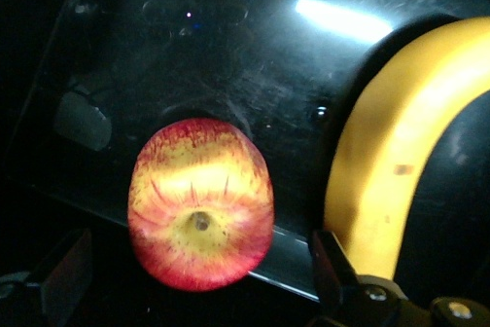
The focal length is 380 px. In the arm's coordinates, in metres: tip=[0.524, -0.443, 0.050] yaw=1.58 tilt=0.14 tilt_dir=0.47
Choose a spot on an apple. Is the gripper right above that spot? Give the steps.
Apple: at (199, 198)
Spot straight below the gripper: (202, 252)
Gap right in the image ≈ 0.000 m
Gap up in the image ≈ 0.031 m
Image right, in the arm's axes = (cos(yaw), sin(yaw)) = (cos(1.58), sin(1.58)) = (-0.009, 1.000)
Image up, in the arm's axes = (-sin(yaw), cos(yaw)) = (-1.000, -0.009)
Move = gap right * image right + gap up * image up = 0.000 * (-0.009, 1.000) + 0.031 * (-1.000, -0.009) = (-0.031, 0.000) m
New position = tip + move = (0.524, -0.443) + (-0.031, 0.000) = (0.493, -0.443) m
Length of the move = sqrt((-0.031)^2 + 0.000^2) = 0.031 m
Lined up (within 0.02 m)? 0.031 >= 0.02, so no
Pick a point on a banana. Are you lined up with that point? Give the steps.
Banana: at (461, 59)
Spot straight below the gripper: (202, 252)
Gap right in the image ≈ 0.122 m
Gap up in the image ≈ 0.079 m
Image right, in the arm's axes = (cos(yaw), sin(yaw)) = (cos(1.58), sin(1.58)) = (-0.009, 1.000)
Image up, in the arm's axes = (-sin(yaw), cos(yaw)) = (-1.000, -0.009)
Move = gap right * image right + gap up * image up = 0.122 * (-0.009, 1.000) + 0.079 * (-1.000, -0.009) = (-0.080, 0.121) m
New position = tip + move = (0.524, -0.443) + (-0.080, 0.121) = (0.444, -0.322) m
Length of the move = sqrt((-0.080)^2 + 0.121^2) = 0.145 m
Lined up (within 0.02 m)? 0.145 >= 0.02, so no
